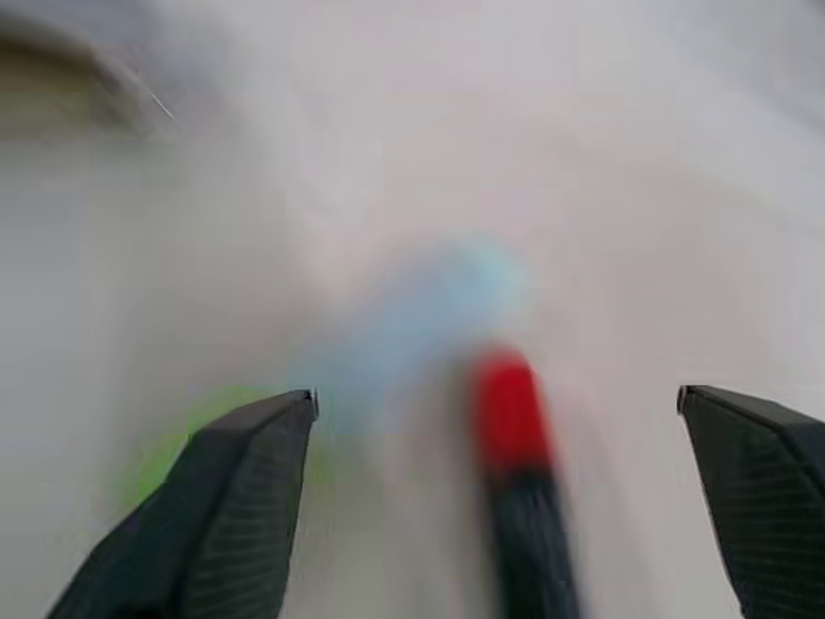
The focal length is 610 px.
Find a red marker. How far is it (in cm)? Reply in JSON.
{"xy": [512, 454], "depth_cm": 15.0}
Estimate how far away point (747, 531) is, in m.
0.079
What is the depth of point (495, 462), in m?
0.149
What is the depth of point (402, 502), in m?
0.145
